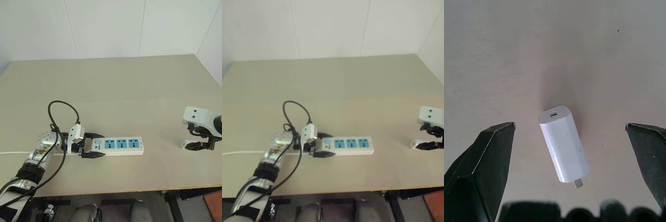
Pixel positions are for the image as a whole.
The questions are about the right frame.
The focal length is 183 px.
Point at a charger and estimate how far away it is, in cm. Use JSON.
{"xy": [563, 144], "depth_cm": 13.5}
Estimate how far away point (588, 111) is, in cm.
15.7
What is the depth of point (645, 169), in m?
0.085
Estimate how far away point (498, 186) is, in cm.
7.6
